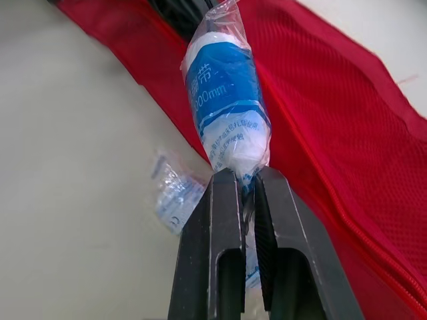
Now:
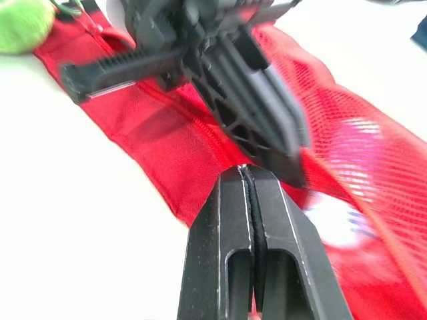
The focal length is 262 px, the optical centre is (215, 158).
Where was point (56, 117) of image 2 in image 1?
[35, 42]
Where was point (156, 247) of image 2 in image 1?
[128, 133]
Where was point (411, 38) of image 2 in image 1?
out of view
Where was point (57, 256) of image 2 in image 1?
[55, 141]
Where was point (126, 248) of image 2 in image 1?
[106, 134]
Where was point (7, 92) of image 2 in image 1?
out of view
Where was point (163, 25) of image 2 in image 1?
out of view
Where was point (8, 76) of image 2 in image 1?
out of view
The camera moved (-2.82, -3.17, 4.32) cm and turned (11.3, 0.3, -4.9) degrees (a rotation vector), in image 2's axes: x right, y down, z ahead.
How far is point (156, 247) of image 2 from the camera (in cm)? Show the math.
In image 1: (128, 133)
Lens distortion: small
Corrected for the turn = (128, 133) rotated by (-11.3, -0.3, 4.9) degrees = (127, 177)
Disparity in y = 177 - 247 = -70 px
Pixels from centre = 177 - 158 = 19 px
Depth = (focal length · move down - pixels from centre · move ahead) / disparity = (262 · (-3.17) - 19 · 4.32) / (-70) = (-830.54 - 82.08) / (-70) = -912.62 / (-70) = 13.0 cm
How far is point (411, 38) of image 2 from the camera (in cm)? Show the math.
In image 1: out of view, so can't triangulate
Depth by eye ≈ 36.9 cm
